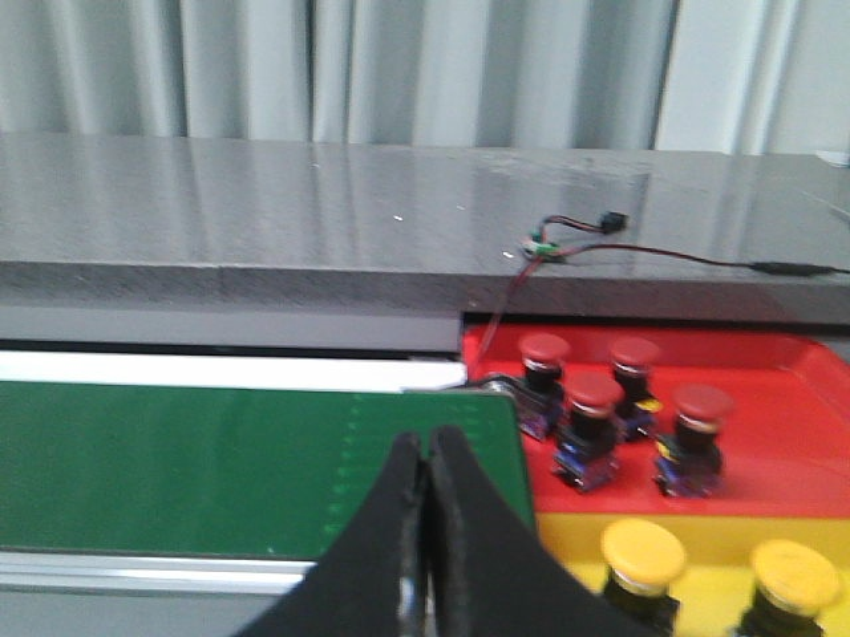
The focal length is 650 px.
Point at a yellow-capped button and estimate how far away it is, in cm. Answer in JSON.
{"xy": [644, 554], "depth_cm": 30.1}
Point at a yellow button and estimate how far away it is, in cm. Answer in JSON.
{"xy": [798, 577], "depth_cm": 29.4}
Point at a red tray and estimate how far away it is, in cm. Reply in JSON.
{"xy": [784, 443], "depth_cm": 50.9}
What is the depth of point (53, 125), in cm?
119.8
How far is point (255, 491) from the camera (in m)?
0.349
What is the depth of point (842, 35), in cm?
108.1
